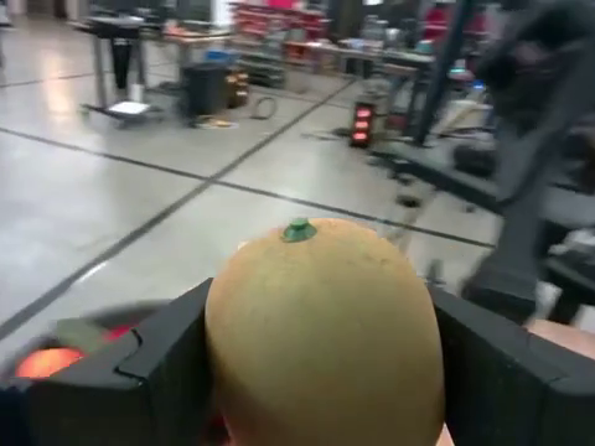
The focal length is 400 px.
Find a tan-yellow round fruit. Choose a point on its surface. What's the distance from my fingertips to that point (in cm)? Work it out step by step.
Where the fingertips would meet: pixel (318, 297), depth ≈ 11.0 cm
Tan-yellow round fruit: pixel (322, 336), depth ≈ 7.0 cm
Ahead = object depth - fingertip depth = 7.0 - 11.0 = -4.0 cm
Right of the fingertips ≈ -0.3 cm
Down from the fingertips ≈ 0.0 cm
Distance = √(ahead² + right² + down²) = √((-4.0)² + (-0.3)² + 0.0²) = 4.0 cm
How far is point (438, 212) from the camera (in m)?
2.91
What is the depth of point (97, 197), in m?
2.63
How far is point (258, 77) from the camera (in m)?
5.17
